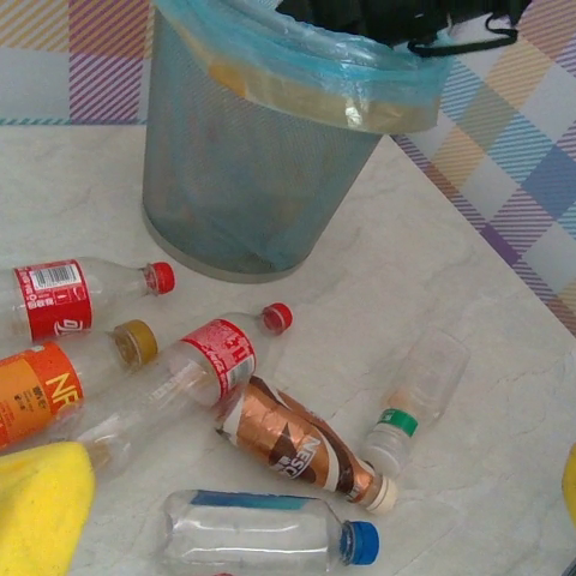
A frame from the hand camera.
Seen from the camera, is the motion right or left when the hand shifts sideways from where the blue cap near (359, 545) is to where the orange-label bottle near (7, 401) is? Left
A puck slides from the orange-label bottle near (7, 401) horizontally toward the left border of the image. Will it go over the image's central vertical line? No
